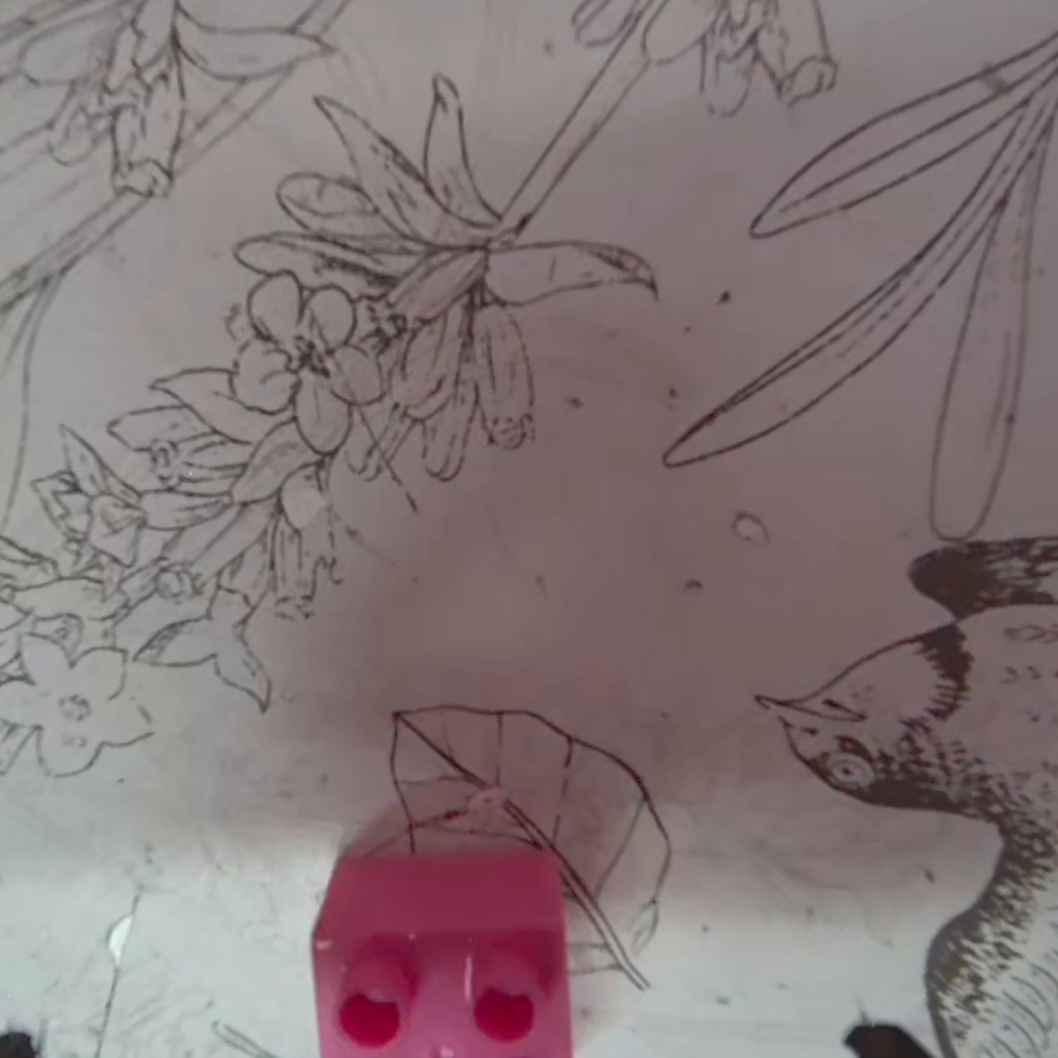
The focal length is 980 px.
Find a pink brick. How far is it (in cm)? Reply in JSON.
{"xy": [443, 1002], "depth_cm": 12.2}
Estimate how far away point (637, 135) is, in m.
0.126
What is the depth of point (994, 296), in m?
0.126
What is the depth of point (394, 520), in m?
0.134
